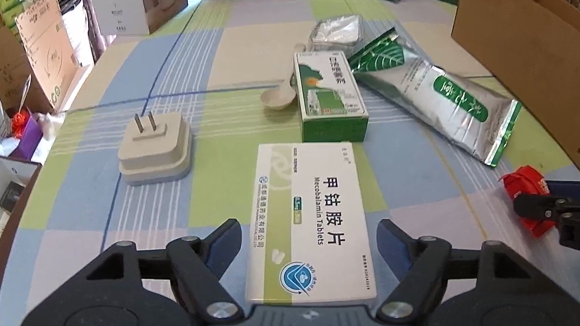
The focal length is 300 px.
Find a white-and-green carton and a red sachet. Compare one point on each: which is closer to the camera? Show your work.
White-and-green carton: pixel (310, 254), depth ≈ 13.5 cm
Red sachet: pixel (526, 180), depth ≈ 19.0 cm
Comparison: 13.5 < 19.0
Answer: white-and-green carton
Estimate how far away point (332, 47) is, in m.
0.337
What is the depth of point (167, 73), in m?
0.337
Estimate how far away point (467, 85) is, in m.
0.258
